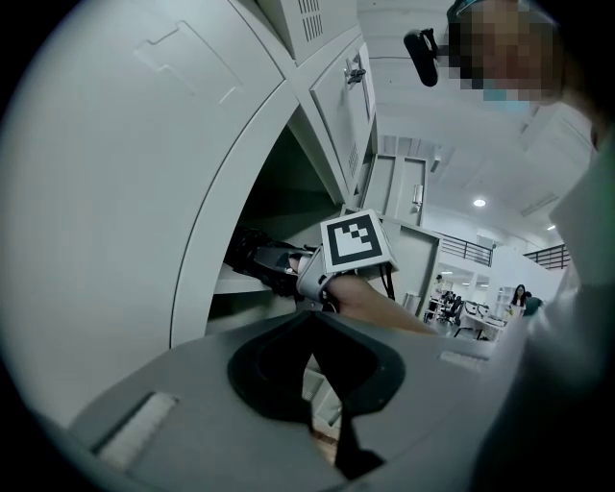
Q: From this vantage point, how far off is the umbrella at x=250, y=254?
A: 0.217m
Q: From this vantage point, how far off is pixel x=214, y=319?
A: 0.354m
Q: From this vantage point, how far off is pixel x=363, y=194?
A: 0.612m
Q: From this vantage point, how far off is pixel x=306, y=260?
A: 0.176m
